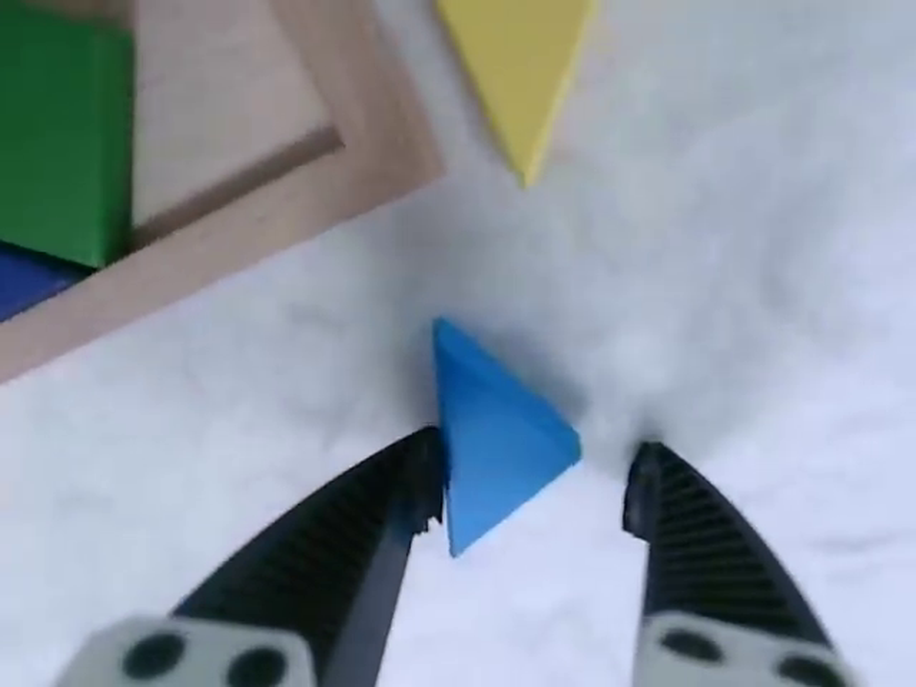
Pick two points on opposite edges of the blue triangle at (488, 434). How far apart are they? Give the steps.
True size ≈ 2.3 cm
Opposite edges: (442, 438), (572, 428)
Size in pixels = √((572 - 442)² + (438 - 428)²) = 130 px
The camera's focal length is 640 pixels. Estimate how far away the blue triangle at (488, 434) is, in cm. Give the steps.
Distance = focal length × true size / size in pixels = 640 × 2.3 / 130 = 11.3 cm
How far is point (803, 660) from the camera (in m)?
0.071
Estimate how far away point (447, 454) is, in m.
0.116
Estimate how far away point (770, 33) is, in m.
0.085
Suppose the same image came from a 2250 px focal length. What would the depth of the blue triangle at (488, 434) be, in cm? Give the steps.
Distance = focal length × true size / size in pixels = 2250 × 2.3 / 130 = 39.8 cm
